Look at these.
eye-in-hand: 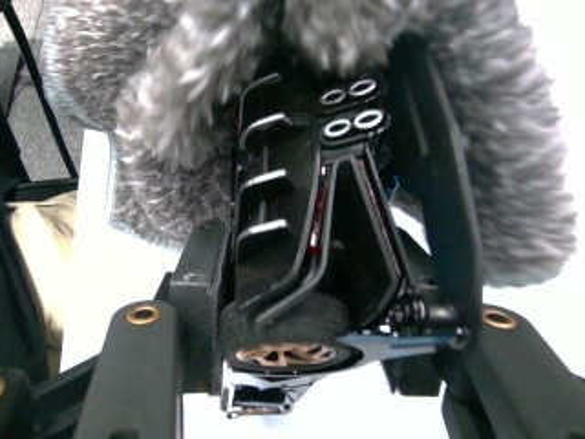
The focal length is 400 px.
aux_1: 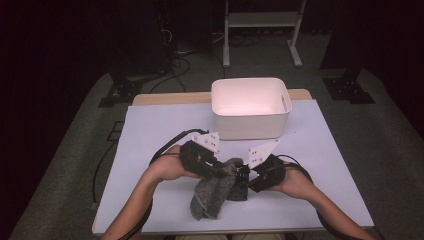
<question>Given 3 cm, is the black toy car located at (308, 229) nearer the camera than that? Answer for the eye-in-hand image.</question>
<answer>no</answer>
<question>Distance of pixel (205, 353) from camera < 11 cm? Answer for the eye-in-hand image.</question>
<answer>yes</answer>
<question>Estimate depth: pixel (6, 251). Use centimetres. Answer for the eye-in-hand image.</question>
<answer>28 cm</answer>
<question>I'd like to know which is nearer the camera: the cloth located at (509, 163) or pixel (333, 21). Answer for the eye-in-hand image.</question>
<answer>pixel (333, 21)</answer>
